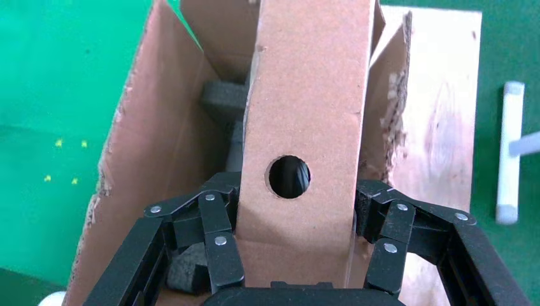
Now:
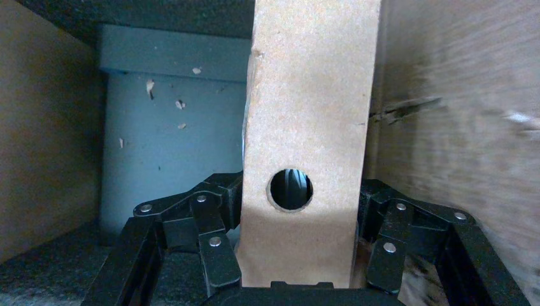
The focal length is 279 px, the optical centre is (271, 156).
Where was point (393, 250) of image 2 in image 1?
on the gripper
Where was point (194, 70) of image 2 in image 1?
hidden
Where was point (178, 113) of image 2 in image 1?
hidden
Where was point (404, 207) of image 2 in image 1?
on the gripper
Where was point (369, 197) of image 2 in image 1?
on the gripper
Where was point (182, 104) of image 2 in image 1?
hidden
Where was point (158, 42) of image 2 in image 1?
hidden
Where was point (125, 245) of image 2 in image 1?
on the gripper
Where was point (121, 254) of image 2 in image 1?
on the gripper
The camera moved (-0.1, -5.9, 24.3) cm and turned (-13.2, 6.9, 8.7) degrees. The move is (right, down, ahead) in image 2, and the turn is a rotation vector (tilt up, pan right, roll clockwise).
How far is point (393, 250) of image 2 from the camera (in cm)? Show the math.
Match in image 1: it moves with the camera, so can't triangulate
Estimated depth ≈ 8.7 cm
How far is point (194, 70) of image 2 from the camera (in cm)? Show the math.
Match in image 1: hidden, so can't triangulate
Estimated depth ≈ 26.5 cm
